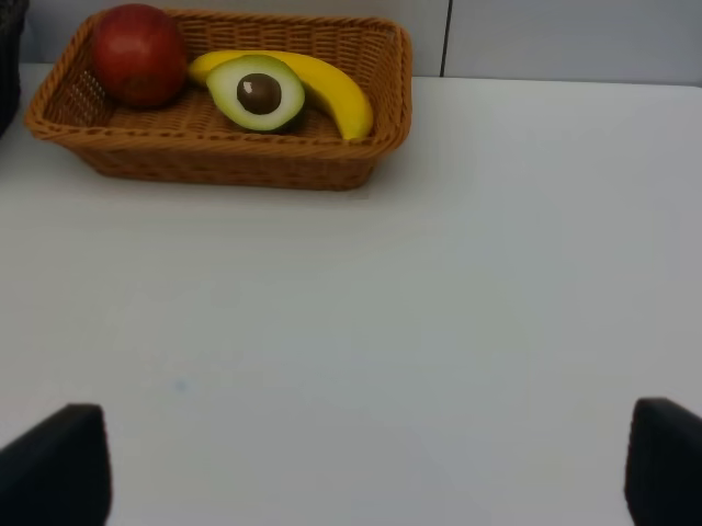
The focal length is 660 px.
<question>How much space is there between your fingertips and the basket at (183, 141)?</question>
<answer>about 16.0 in</answer>
